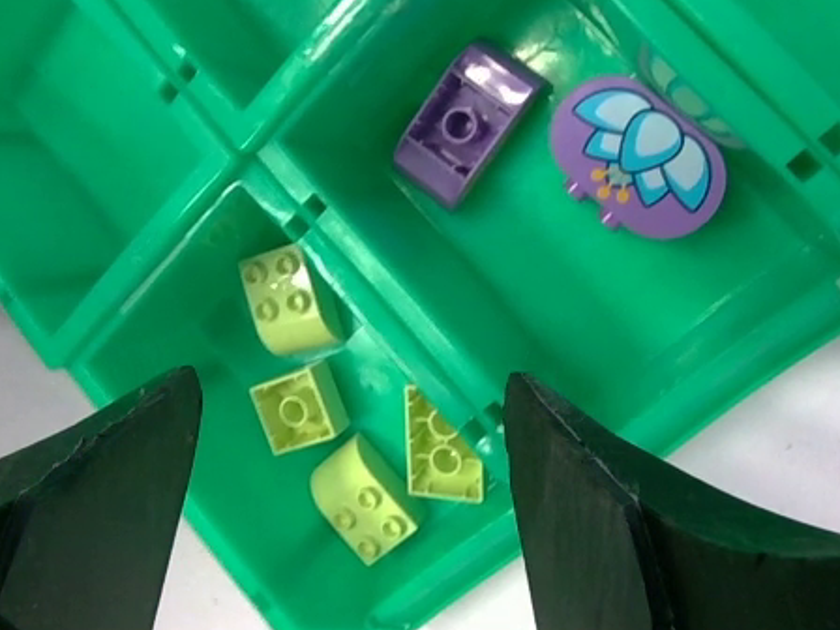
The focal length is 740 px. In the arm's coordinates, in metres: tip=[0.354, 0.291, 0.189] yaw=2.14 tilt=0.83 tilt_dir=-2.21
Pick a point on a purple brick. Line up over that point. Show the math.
Purple brick: at (464, 126)
Where the gripper would land: (512, 294)
Offset right in the picture: about -0.015 m
Offset up in the picture: about 0.067 m
Picture right, in the arm's axes = (cos(yaw), sin(yaw)) = (cos(2.14), sin(2.14)) = (-0.539, 0.842)
Picture up, in the arm's axes = (-sin(yaw), cos(yaw)) = (-0.842, -0.539)
Move = offset right * picture right + offset up * picture up = -0.015 * (-0.539, 0.842) + 0.067 * (-0.842, -0.539) = (-0.048, -0.049) m
Target = tip + move = (0.354, 0.291) + (-0.048, -0.049) = (0.306, 0.242) m
Distance to move = sqrt((-0.048)^2 + (-0.049)^2) = 0.069 m
Lined up before moving (within 0.02 m)? 0.069 >= 0.02, so no
